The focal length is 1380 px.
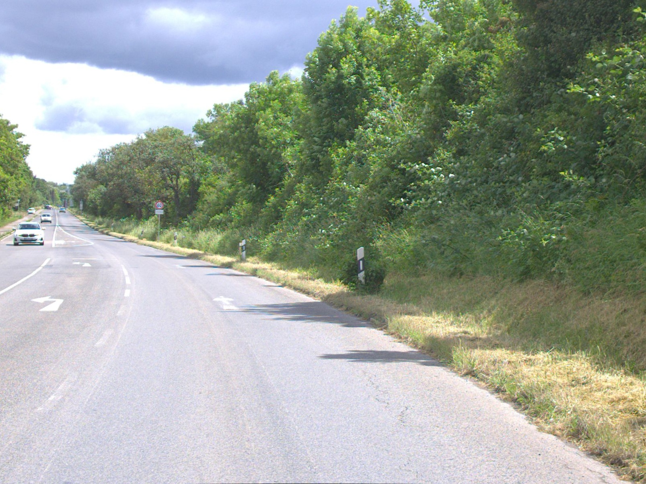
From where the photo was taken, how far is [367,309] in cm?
2267

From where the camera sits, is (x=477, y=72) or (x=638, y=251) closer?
(x=638, y=251)

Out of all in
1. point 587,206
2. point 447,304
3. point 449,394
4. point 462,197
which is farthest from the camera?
point 462,197

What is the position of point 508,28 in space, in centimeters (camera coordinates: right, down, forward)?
(374, -429, 2794)

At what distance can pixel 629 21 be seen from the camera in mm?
22656

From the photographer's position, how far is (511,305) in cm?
1871

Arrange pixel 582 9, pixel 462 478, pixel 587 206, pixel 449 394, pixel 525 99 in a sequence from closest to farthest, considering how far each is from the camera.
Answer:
pixel 462 478, pixel 449 394, pixel 587 206, pixel 582 9, pixel 525 99

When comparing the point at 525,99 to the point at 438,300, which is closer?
the point at 438,300

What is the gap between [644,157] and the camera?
1722 cm

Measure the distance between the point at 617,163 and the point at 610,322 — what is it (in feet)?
14.7

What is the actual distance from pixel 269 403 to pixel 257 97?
5703 cm

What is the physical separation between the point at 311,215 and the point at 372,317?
34858 mm

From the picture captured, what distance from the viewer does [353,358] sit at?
15.2m

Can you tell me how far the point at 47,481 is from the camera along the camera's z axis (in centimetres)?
801

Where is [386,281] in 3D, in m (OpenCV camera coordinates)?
(1.17, 0.72, 25.54)

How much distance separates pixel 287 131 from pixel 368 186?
21.5 m

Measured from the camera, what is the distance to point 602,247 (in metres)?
16.6

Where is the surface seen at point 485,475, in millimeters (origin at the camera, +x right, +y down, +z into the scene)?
(981, 1400, 8378)

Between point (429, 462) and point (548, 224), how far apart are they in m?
9.76

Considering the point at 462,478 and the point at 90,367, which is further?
the point at 90,367

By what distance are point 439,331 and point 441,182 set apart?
36.7 feet

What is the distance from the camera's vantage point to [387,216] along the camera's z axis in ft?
110

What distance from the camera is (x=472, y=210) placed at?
26.8 meters
